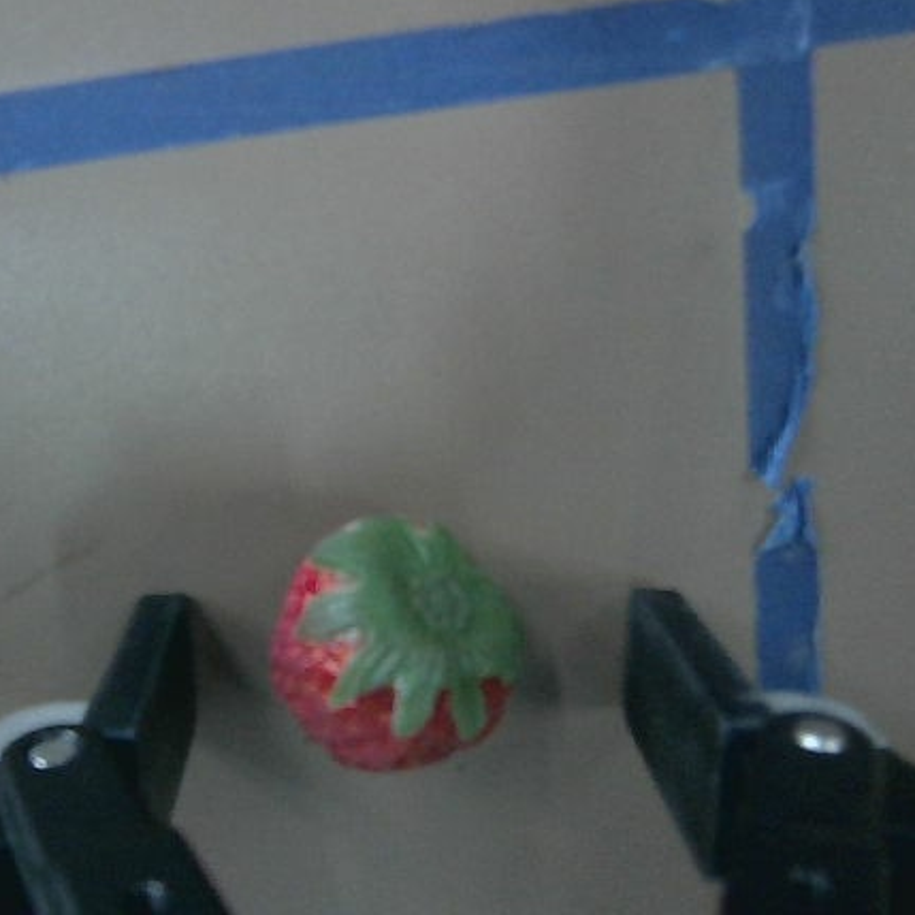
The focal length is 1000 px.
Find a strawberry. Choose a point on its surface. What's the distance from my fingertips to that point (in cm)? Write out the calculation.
Where the fingertips would meet: at (411, 642), depth ≈ 15.9 cm
Strawberry: at (395, 653), depth ≈ 12.5 cm
Ahead = object depth − fingertip depth = 12.5 − 15.9 = -3.4 cm
Right of the fingertips ≈ -0.4 cm
Down from the fingertips ≈ -0.7 cm
Distance = √(ahead² + right² + down²) = √((-3.4)² + (-0.4)² + (-0.7)²) = 3.5 cm
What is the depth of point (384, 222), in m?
0.13
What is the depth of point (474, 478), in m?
0.14
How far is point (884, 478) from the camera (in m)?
0.14
